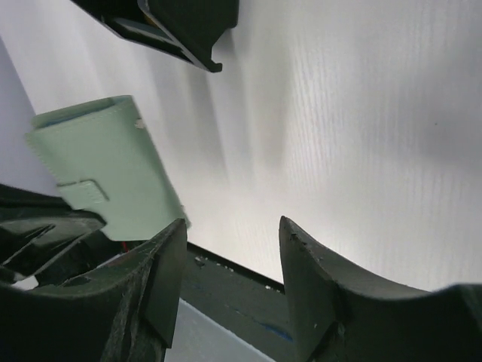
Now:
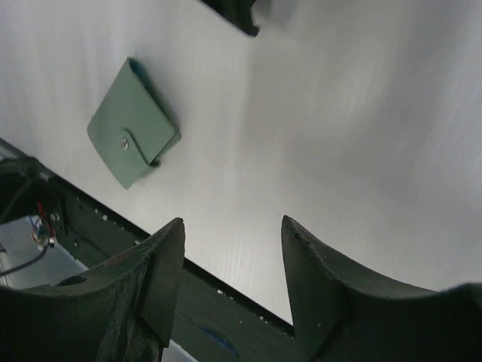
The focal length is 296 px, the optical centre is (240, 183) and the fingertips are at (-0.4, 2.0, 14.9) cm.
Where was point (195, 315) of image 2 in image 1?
[256, 313]
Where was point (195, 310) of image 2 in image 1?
[255, 309]
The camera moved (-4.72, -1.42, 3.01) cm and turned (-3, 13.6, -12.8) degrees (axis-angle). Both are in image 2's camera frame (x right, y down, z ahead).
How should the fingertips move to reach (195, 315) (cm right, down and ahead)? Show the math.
Match in image 1: (256, 313)
Lens distortion: small
Without the rotation = (256, 313) rotated by (3, -13.6, 12.8) degrees = (158, 291)
Parallax in x = 158 - 195 = -37 px
Pixels from centre = 158 - 240 = -82 px
Depth = (focal length × move right - pixels from centre × move ahead) / parallax = (296 × (-4.72) - (-82) × 3.01) / (-37) = (-1397.12 - (-246.82)) / (-37) = -1150.3 / (-37) = 31.1 cm
Right of the camera = (x - centre x) × depth / focal length = (195 - 240) × 31.1 / 296 = -4.7 cm
Down from the camera = (y - centre y) × depth / focal length = (315 - 183) × 31.1 / 296 = 13.9 cm
From the fingertips = (right, down, depth) - fingertips = (-4.7, 13.9, 31.1) - (-0.4, 2.0, 14.9) = (-4.3, 11.9, 16.2) cm
Is that point where the fingertips would close? no
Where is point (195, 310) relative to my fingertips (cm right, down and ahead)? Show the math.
Match in image 1: (255, 309)
Lens distortion: small
Without the rotation = (255, 309) rotated by (3, -13.6, 12.8) degrees = (158, 287)
Parallax in x = 158 - 195 = -37 px
Pixels from centre = 158 - 240 = -82 px
Depth = (focal length × move right - pixels from centre × move ahead) / parallax = (296 × (-4.72) - (-82) × 3.01) / (-37) = (-1397.12 - (-246.82)) / (-37) = -1150.3 / (-37) = 31.1 cm
Right of the camera = (x - centre x) × depth / focal length = (195 - 240) × 31.1 / 296 = -4.7 cm
Down from the camera = (y - centre y) × depth / focal length = (310 - 183) × 31.1 / 296 = 13.3 cm
From the fingertips = (right, down, depth) - fingertips = (-4.7, 13.3, 31.1) - (-0.4, 2.0, 14.9) = (-4.3, 11.3, 16.2) cm
Is that point where the fingertips would close? no
